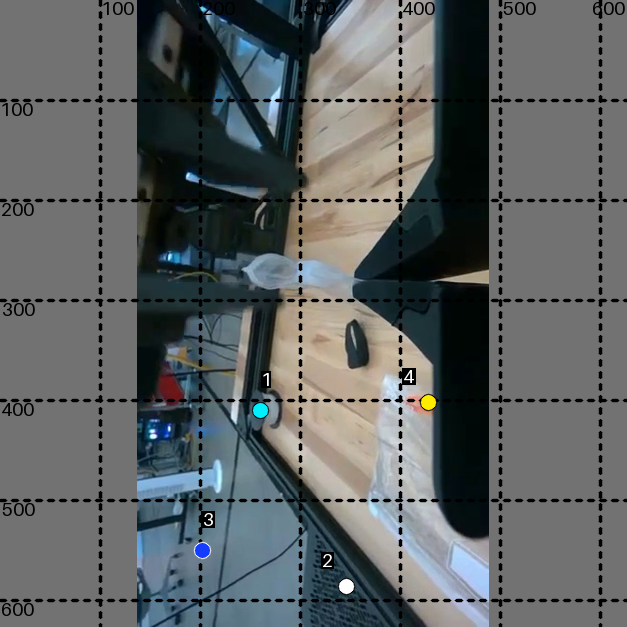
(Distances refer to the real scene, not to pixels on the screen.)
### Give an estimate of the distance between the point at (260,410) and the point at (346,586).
37.3 centimeters

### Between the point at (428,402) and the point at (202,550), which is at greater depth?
the point at (202,550)

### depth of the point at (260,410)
55.0 centimeters

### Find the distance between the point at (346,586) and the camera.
58.2 centimeters

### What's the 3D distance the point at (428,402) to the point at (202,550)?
430.9 centimeters

